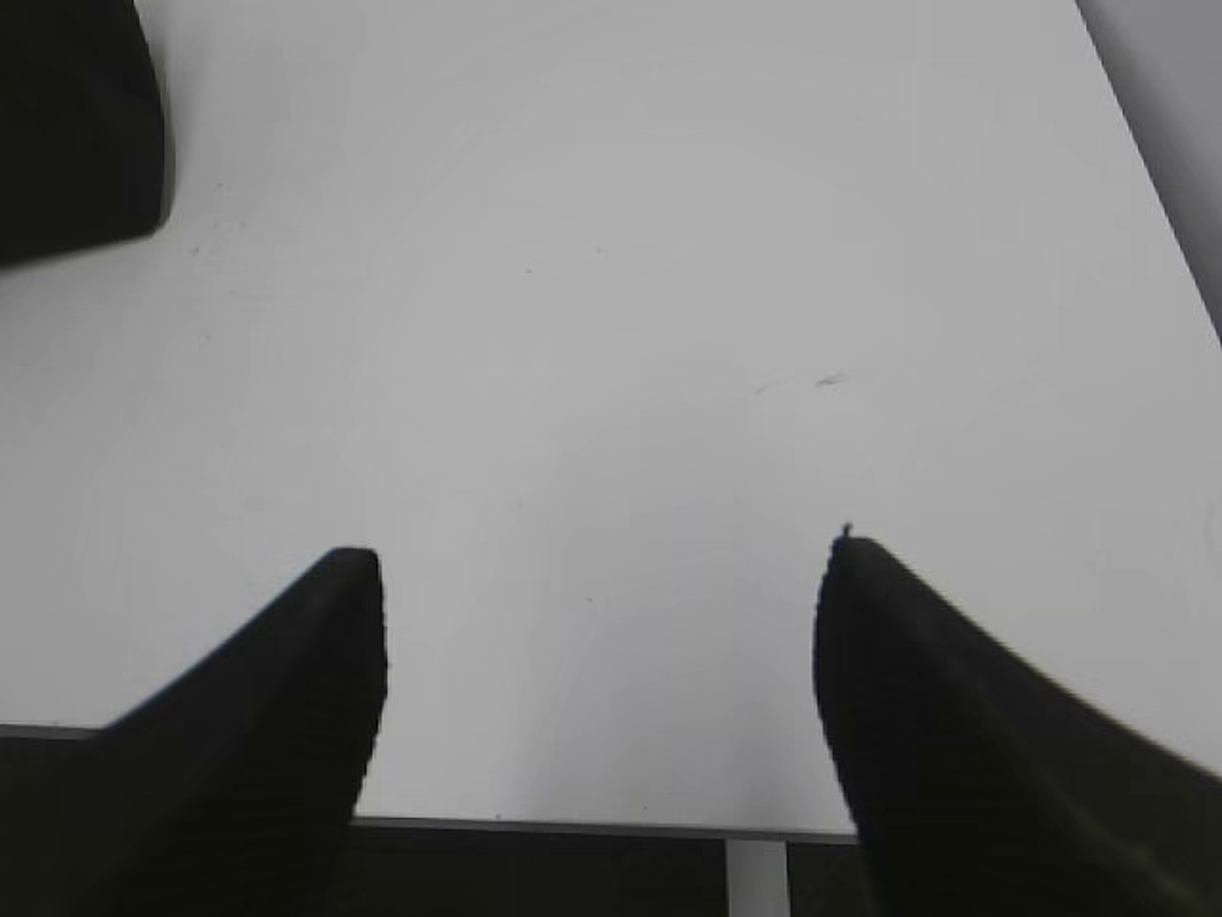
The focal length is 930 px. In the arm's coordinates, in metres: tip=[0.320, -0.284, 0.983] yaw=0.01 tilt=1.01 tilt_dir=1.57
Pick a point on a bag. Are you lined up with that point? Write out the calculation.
Bag: pixel (67, 125)
Going straight down, the gripper lands at: (590, 879)
Gap right in the image ≈ -0.220 m
Gap up in the image ≈ 0.286 m
Image right, in the arm's axes = (cos(yaw), sin(yaw)) = (cos(0.01), sin(0.01)) = (1.000, 0.010)
Image up, in the arm's axes = (-sin(yaw), cos(yaw)) = (-0.010, 1.000)
Move = gap right × image right + gap up × image up = -0.220 × (1.000, 0.010) + 0.286 × (-0.010, 1.000) = (-0.223, 0.284) m
Target = tip + move = (0.320, -0.284) + (-0.223, 0.284) = (0.097, 0.000) m
Distance to move = √((-0.223)² + 0.284²) = 0.361 m
Lined up (within 0.02 m)? 0.361 ≥ 0.02, so no
